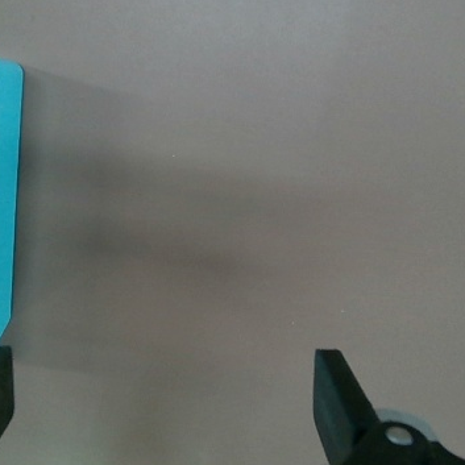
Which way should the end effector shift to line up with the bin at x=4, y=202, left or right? left
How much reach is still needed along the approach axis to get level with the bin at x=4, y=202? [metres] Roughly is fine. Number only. 0.36
